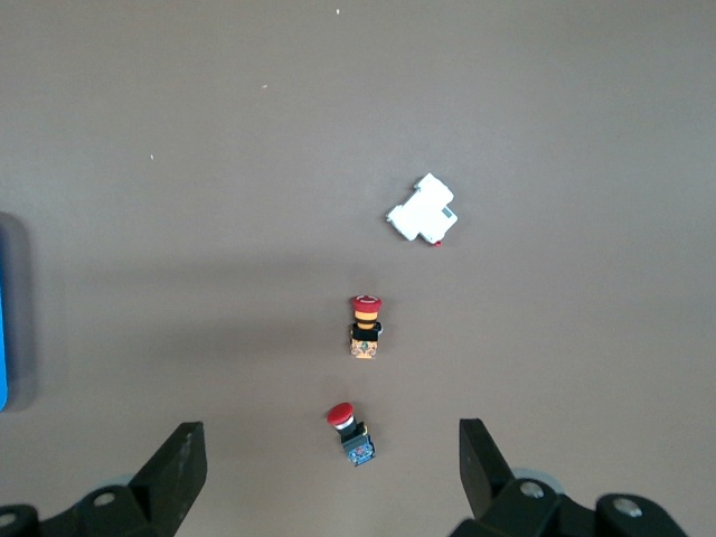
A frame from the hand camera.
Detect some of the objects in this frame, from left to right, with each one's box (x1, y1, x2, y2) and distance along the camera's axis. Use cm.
- toy figurine: [327, 403, 375, 467], 57.7 cm
- toy figurine: [350, 295, 383, 359], 55.8 cm
- white toy: [387, 173, 458, 245], 53.2 cm

